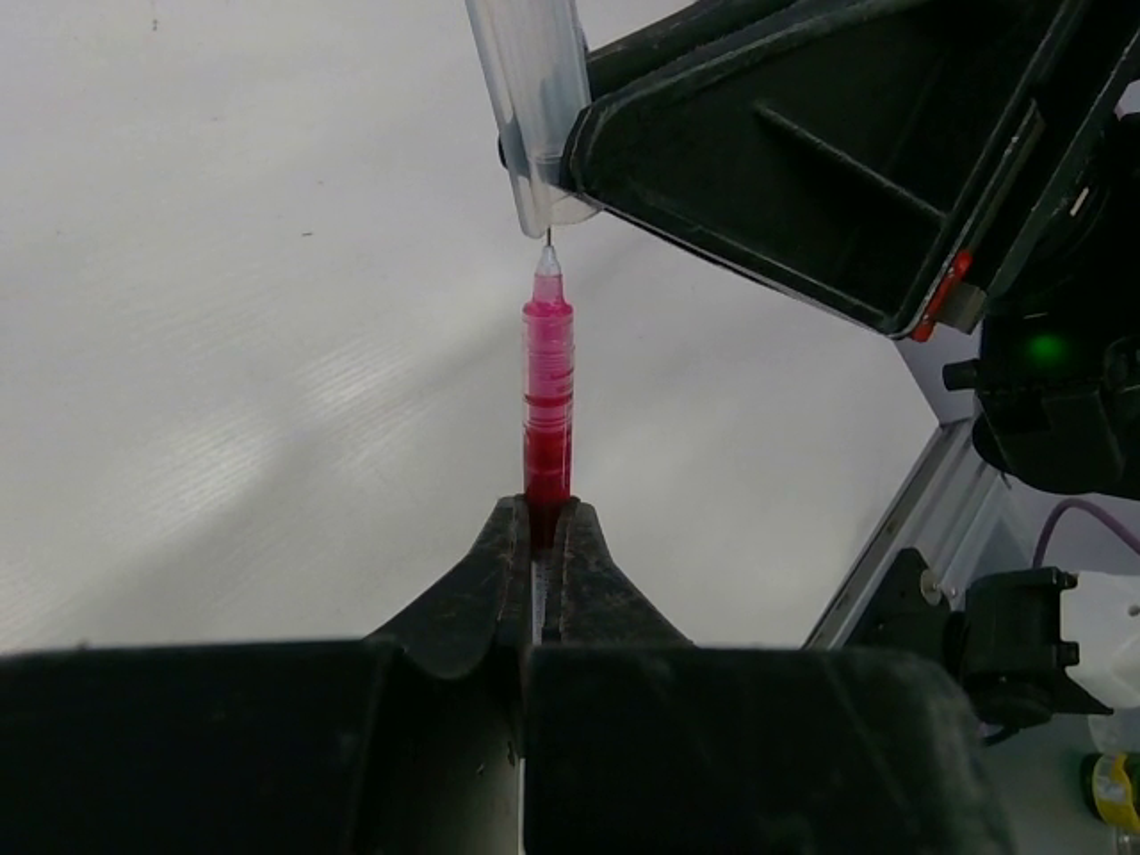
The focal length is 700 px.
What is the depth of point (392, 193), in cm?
38.5
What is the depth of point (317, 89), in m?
0.374
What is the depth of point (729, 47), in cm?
11.0
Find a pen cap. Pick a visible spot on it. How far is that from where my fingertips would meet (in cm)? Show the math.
Where the fingertips would meet: pixel (547, 513), depth: about 14.9 cm
Pen cap: pixel (528, 40), depth: about 9.8 cm
Forward = object depth - fingertip depth = 9.8 - 14.9 = -5.1 cm
Right of the fingertips: about -0.1 cm
Down from the fingertips: about -7.2 cm
Distance = sqrt(forward^2 + right^2 + down^2) = sqrt((-5.1)^2 + (-0.1)^2 + (-7.2)^2) = 8.8 cm
